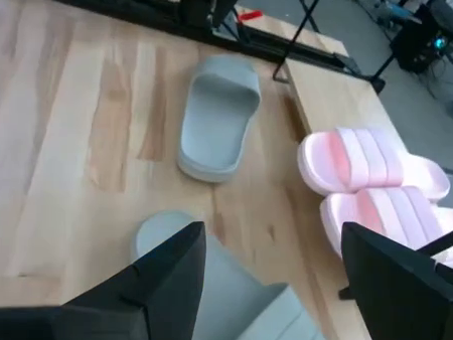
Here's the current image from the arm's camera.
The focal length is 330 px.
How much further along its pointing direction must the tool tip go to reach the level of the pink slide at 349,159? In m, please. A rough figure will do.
0.29m.

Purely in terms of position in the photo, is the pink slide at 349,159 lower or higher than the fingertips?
Higher.

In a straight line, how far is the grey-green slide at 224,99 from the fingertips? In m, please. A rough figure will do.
0.39m.

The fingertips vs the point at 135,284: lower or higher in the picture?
Higher.

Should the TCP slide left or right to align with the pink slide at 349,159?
Right.

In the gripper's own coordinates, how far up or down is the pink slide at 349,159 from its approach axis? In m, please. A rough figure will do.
0.06m down.

